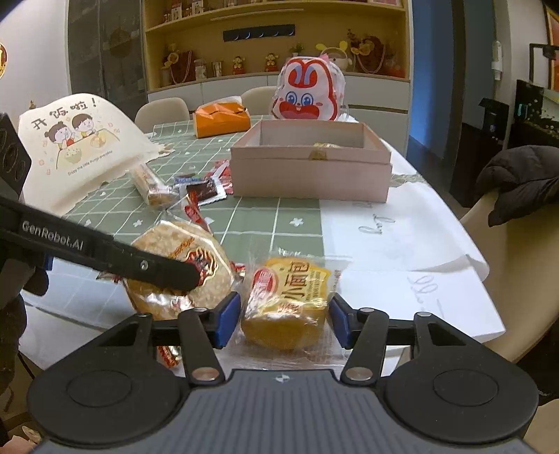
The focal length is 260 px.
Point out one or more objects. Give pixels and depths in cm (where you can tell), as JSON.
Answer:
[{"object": "rabbit bag", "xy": [307, 94], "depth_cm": 61.5}, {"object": "yellow small-bread packet", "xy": [290, 304], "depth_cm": 12.5}, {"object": "orange box", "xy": [222, 121], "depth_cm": 64.8}, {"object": "chair", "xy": [517, 244]}, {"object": "pink open box", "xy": [311, 168], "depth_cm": 30.6}, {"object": "cartoon paper bag", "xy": [84, 147], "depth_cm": 39.6}]

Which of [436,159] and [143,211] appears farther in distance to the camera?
[436,159]

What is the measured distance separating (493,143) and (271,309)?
7.879ft

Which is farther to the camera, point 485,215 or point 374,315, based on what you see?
point 485,215

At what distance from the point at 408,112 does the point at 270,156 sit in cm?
141.8

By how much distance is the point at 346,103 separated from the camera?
1.358 metres

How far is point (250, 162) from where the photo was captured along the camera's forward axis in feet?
1.015

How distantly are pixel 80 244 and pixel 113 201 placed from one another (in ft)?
1.062

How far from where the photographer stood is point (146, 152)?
20.82 inches

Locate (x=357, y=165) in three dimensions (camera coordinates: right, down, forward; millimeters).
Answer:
(89, -85, 296)

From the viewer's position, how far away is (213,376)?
0.054 m

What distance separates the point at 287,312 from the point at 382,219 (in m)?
0.205

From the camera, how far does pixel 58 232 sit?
0.273 ft

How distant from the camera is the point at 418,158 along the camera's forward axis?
9.027ft

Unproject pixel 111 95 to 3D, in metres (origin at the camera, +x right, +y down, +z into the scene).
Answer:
(-1.301, -1.071, 1.459)

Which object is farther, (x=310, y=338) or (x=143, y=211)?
(x=143, y=211)

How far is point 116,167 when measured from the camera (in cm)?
46.0

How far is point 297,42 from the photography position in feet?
4.493
